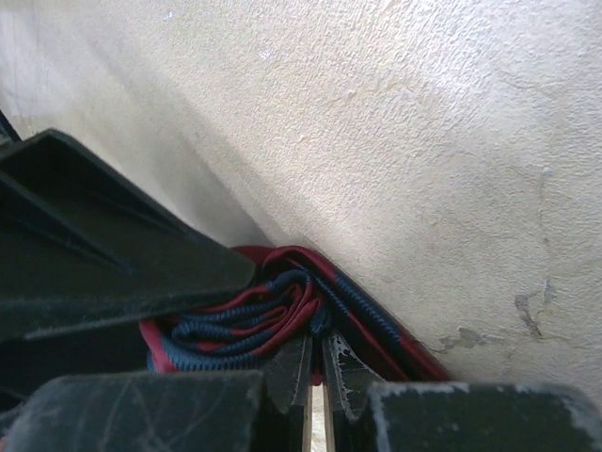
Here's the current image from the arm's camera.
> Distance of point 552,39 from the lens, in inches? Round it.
3 in
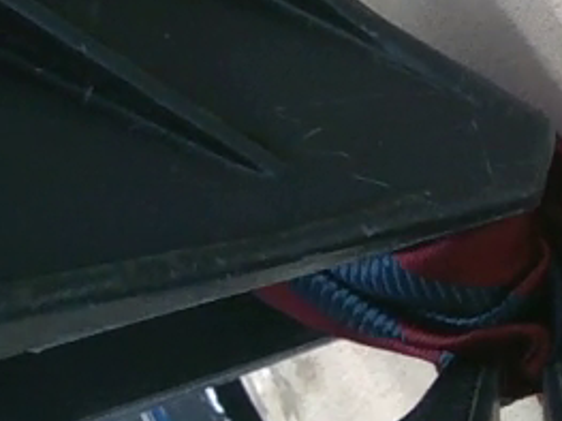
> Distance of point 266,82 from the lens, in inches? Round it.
5 in
